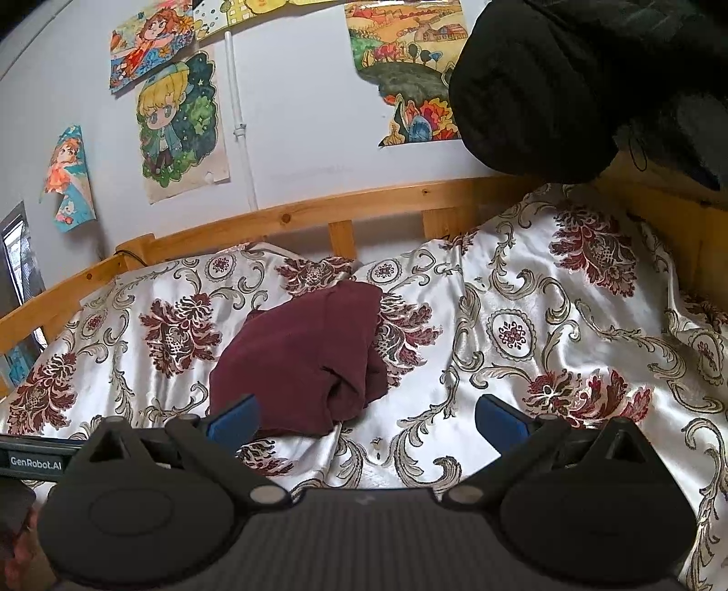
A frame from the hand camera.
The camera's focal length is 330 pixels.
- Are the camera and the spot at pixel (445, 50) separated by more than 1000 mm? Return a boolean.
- false
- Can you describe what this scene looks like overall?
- A shiny white cover with maroon and gold floral patterns is spread out in front of a wooden rail, with a folded maroon cloth lying on it. Colorful drawings hang on the pale wall behind, and a large black item is at the upper right. A dark gripper with two blue pads is in the foreground.
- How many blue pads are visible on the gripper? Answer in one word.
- Two
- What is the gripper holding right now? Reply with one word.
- Nothing
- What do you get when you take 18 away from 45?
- The result is 27
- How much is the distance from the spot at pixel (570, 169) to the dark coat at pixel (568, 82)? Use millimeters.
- About 125 mm.
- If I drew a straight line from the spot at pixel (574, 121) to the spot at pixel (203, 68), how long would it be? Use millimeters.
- Approximately 772 mm.
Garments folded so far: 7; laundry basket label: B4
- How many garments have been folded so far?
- So far, 7 garments have been folded.
